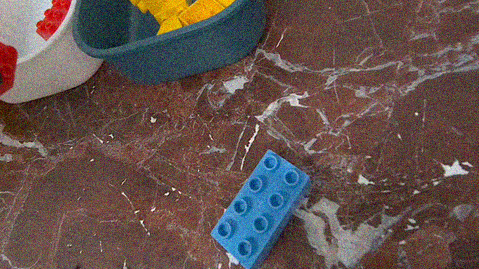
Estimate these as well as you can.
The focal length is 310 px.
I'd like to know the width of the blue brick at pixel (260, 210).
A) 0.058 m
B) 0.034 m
B) 0.034 m
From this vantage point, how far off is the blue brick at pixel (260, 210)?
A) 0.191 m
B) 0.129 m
A) 0.191 m
